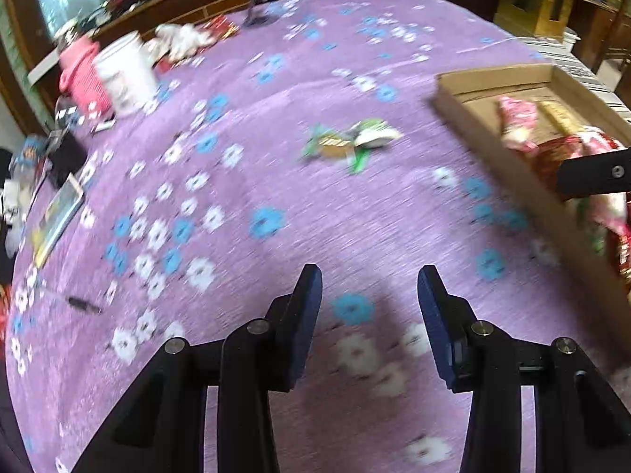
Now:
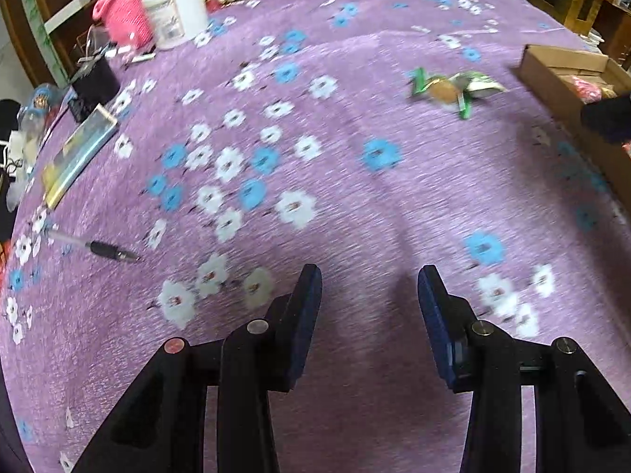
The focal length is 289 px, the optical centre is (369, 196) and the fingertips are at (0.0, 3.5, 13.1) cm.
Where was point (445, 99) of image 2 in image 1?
[338, 155]
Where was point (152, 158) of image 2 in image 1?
[108, 228]
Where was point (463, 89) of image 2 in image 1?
[351, 144]
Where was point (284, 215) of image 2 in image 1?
[192, 279]
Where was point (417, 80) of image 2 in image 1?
[313, 138]
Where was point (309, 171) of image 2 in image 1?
[212, 240]
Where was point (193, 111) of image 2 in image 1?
[137, 184]
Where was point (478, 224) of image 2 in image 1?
[349, 285]
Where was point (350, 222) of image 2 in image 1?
[237, 285]
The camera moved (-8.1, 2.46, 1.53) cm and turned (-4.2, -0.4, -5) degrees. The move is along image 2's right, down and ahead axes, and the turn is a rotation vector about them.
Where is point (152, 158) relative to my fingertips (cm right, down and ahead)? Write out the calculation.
In image 1: (108, 228)
Lens distortion: too large to triangulate
Depth by eye ≈ 18.0 cm
Right of the camera ≈ -17.1 cm
Down from the camera ≈ -3.0 cm
From the fingertips = (right, down, depth) - fingertips = (-17.1, -3.0, 18.0) - (0.0, 3.5, 13.1) = (-17.1, -6.5, 4.9) cm
If I closed now, would that point be between the fingertips? no
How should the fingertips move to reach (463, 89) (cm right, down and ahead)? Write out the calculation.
In image 1: (351, 144)
Lens distortion: too large to triangulate
Depth by eye ≈ 20.6 cm
Right of the camera ≈ 7.4 cm
Down from the camera ≈ -8.3 cm
From the fingertips = (right, down, depth) - fingertips = (7.4, -8.3, 20.6) - (0.0, 3.5, 13.1) = (7.4, -11.8, 7.5) cm
If I closed now, would that point be between the fingertips? no
